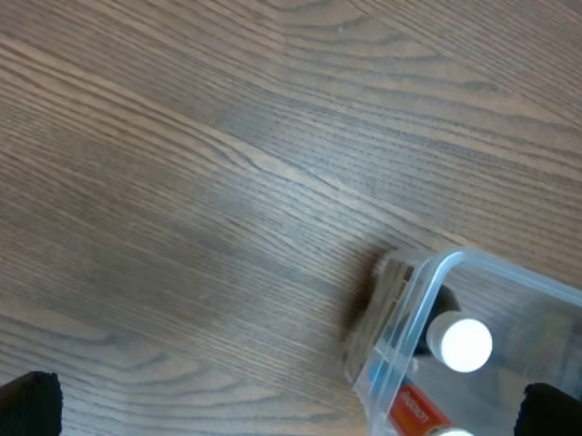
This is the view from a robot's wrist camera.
The gripper's remaining advance to be level with the container at pixel column 553, row 324 is 25.0 centimetres.
Centering the tool tip on the container at pixel column 553, row 324 calls for a sideways translation of 22.0 centimetres to the right.
